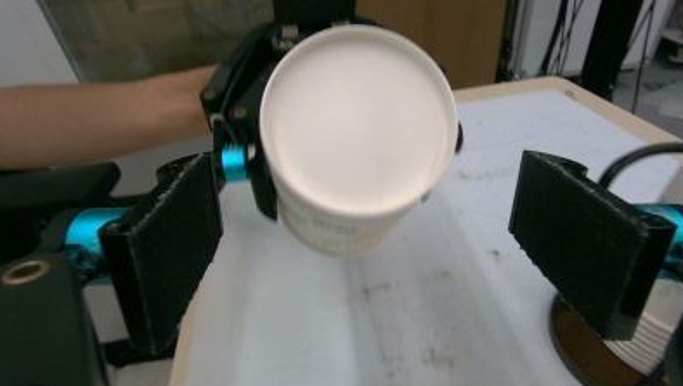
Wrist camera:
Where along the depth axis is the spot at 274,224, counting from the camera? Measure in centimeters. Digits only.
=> 39.1
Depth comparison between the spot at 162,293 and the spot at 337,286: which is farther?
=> spot at 337,286
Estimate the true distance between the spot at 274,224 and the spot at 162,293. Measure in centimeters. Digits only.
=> 32.1
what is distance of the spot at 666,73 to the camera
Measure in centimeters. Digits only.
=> 219.3
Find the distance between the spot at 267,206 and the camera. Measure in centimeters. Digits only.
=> 14.7
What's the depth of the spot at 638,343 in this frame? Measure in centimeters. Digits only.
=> 21.8
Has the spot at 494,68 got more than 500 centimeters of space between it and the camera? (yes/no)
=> no
